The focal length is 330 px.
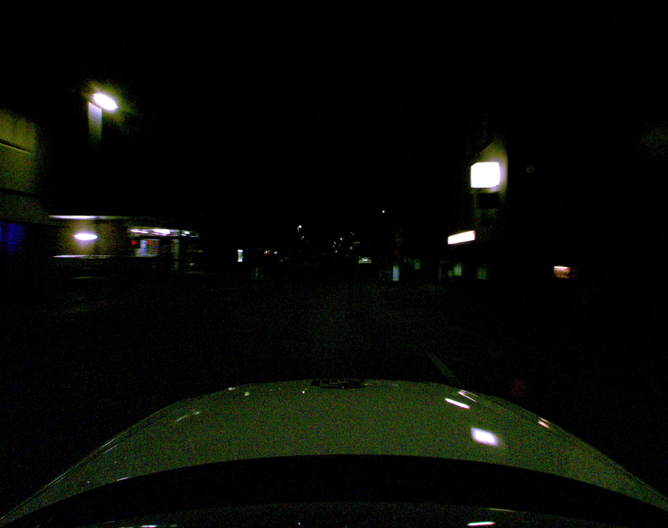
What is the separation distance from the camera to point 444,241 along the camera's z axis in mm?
18566

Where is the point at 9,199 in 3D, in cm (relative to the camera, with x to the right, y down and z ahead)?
(-882, -173, 901)

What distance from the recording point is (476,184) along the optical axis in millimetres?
13560

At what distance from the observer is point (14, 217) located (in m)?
8.64

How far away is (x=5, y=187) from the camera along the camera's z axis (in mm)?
9072

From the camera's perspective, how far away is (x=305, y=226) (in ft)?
144

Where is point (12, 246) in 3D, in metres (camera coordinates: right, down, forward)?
(-9.73, -0.53, 10.07)

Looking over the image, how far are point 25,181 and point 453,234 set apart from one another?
16.7 m

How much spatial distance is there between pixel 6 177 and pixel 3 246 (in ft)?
7.49

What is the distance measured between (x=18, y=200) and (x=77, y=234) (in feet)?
41.7

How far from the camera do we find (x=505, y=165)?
11.0 metres

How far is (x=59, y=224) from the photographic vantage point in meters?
9.87

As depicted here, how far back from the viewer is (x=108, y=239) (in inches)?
786

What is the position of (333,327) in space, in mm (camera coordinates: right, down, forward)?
(9, 1326, 7136)

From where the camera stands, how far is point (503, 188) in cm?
1106
